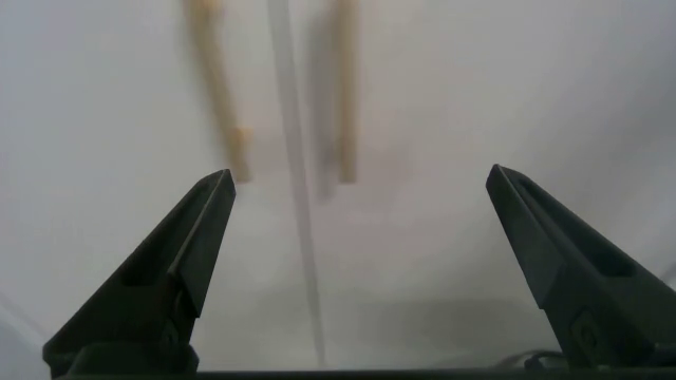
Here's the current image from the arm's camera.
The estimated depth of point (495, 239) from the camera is 33.3 cm.
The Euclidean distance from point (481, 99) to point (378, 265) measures 19.8 cm.
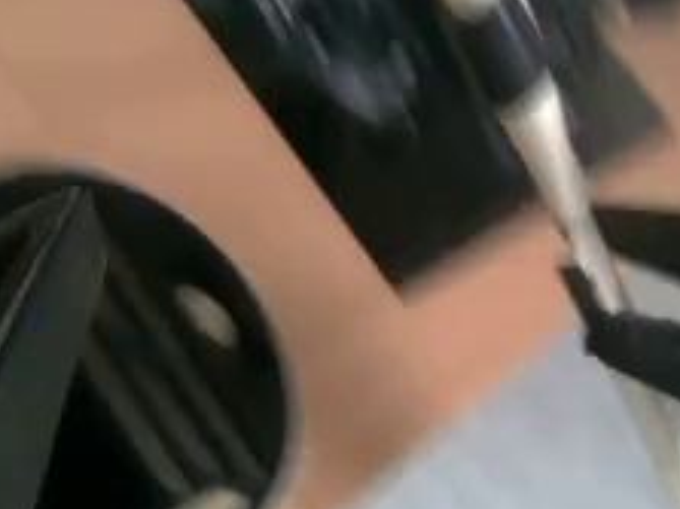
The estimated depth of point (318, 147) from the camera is 75.0 cm.
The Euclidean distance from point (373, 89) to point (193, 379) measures 57.9 cm.
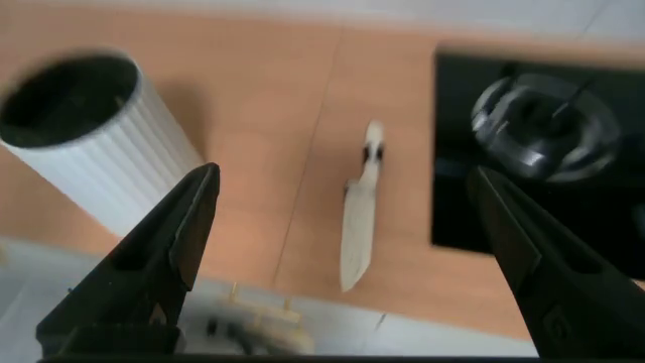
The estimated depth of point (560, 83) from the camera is 54.8 cm.
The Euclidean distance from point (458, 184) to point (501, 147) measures 9.8 cm.
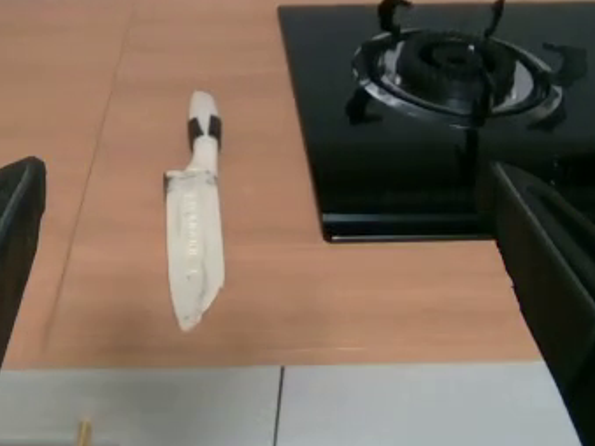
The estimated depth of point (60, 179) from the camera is 44.0 cm.
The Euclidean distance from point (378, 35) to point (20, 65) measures 37.5 cm.
